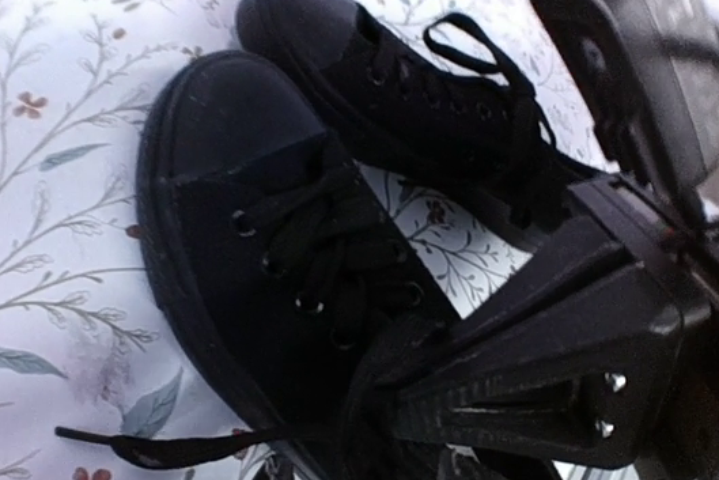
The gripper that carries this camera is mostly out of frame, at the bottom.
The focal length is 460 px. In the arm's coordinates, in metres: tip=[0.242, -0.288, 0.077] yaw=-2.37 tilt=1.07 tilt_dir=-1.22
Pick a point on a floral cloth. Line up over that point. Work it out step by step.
Floral cloth: at (65, 21)
Going straight down, the gripper lands at: (244, 467)
Offset right in the image ≈ -0.115 m
Offset up in the image ≈ 0.166 m
Image right, in the arm's axes = (cos(yaw), sin(yaw)) = (cos(-2.37), sin(-2.37)) = (-0.717, -0.697)
Image up, in the arm's axes = (-sin(yaw), cos(yaw)) = (0.697, -0.717)
Move = offset right × image right + offset up × image up = -0.115 × (-0.717, -0.697) + 0.166 × (0.697, -0.717) = (0.198, -0.039) m
Goal = tip + move = (0.242, -0.288) + (0.198, -0.039) = (0.440, -0.327) m
Length of the move = √(0.198² + (-0.039)²) = 0.202 m
Lined up before the move (within 0.02 m)? 0.202 ≥ 0.02, so no
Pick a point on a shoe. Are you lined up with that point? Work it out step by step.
Shoe: at (461, 136)
Going straight down, the gripper lands at: (244, 467)
Offset right in the image ≈ 0.078 m
Offset up in the image ≈ 0.153 m
Image right, in the arm's axes = (cos(yaw), sin(yaw)) = (cos(-2.37), sin(-2.37)) = (-0.717, -0.697)
Image up, in the arm's axes = (-sin(yaw), cos(yaw)) = (0.697, -0.717)
Move = offset right × image right + offset up × image up = 0.078 × (-0.717, -0.697) + 0.153 × (0.697, -0.717) = (0.051, -0.164) m
Goal = tip + move = (0.242, -0.288) + (0.051, -0.164) = (0.293, -0.452) m
Length of the move = √(0.051² + (-0.164)²) = 0.172 m
Lined up (within 0.02 m)? 0.172 ≥ 0.02, so no
